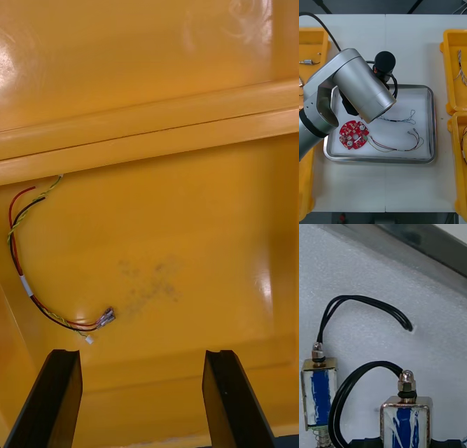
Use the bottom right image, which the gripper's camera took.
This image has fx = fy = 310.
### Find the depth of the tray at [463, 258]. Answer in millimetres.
121 millimetres

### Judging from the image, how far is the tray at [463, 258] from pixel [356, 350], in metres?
0.070 metres

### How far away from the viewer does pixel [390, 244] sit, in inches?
5.1 inches

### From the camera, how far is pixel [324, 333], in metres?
0.156 metres

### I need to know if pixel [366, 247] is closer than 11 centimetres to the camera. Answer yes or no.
no

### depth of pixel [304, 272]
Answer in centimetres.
14.9 centimetres

